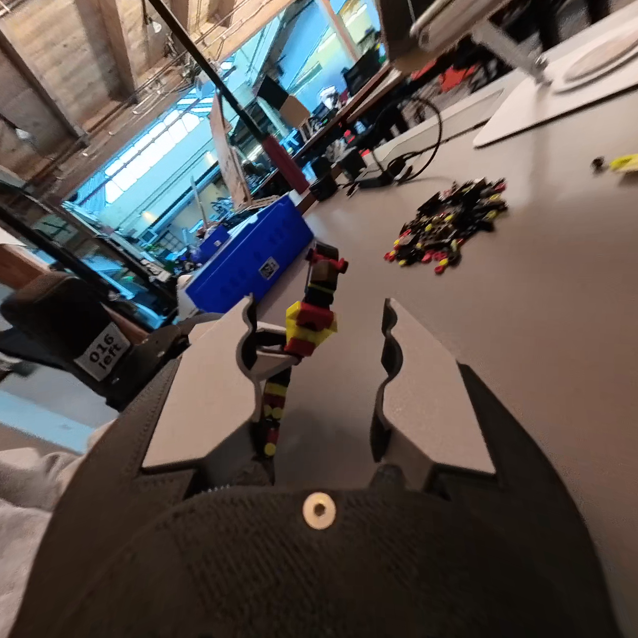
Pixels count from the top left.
**How far does the camera sit from pixel <256, 180>?
[1] 341.4 cm
[2] 1048.5 cm
[3] 721.3 cm
[4] 496.2 cm**
4

**From this vantage point, how far off is pixel <330, 212>?
[1] 65.5 cm
[2] 383.2 cm
[3] 212.6 cm
[4] 118.0 cm**
1

**Estimate depth: pixel <10, 69>.
[1] 317.9 cm
[2] 659.4 cm**
1

